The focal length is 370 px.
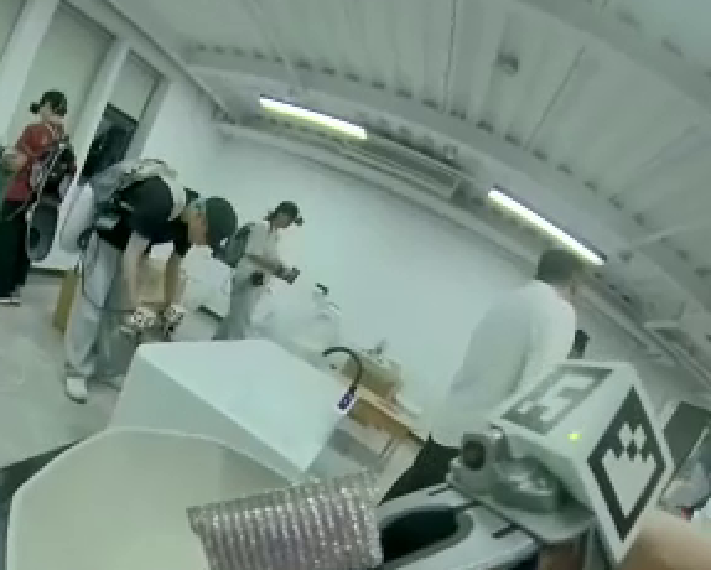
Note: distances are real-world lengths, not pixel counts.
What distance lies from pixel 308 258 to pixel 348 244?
513 mm

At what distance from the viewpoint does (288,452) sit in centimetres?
107.6

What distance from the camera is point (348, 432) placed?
136.96 inches

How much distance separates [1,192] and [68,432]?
8.523ft

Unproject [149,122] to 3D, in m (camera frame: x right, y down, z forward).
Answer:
(-2.090, -1.980, 3.868)

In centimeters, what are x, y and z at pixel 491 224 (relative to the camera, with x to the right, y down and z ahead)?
(158.0, -72.3, 479.5)

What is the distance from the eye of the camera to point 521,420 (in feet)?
0.702

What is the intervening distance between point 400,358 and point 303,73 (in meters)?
3.180

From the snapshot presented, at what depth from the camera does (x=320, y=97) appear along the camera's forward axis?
3.879 meters

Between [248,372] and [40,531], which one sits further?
[248,372]

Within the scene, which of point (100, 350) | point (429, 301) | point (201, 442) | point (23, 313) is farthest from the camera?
point (429, 301)

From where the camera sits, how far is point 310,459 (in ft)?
3.657

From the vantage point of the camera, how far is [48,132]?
2.003 metres

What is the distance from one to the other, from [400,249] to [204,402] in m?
3.974

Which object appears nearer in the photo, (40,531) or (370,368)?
(40,531)

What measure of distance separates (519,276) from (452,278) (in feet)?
2.620

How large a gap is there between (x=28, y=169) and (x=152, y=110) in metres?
2.284

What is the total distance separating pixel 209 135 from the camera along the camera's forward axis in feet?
16.062

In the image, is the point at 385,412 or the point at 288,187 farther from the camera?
the point at 288,187

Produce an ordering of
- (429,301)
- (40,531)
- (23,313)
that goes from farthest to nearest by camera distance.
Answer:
(429,301) > (23,313) > (40,531)

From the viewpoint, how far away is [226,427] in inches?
41.89

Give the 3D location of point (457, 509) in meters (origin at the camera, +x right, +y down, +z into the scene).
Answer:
(0.065, 0.117, 0.197)

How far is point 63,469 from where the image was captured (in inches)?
6.87
